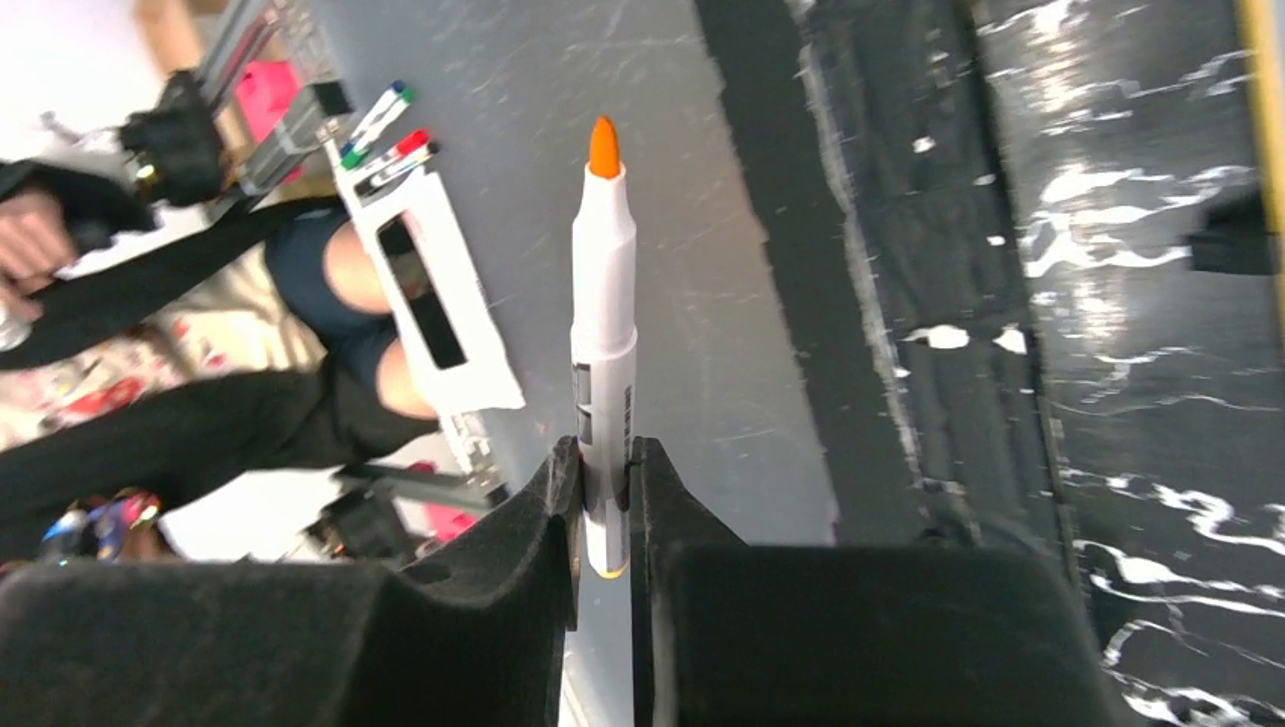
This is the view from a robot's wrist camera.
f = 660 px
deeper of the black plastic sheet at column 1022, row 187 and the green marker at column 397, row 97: The green marker.
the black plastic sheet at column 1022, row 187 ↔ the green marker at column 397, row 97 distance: 461 mm.
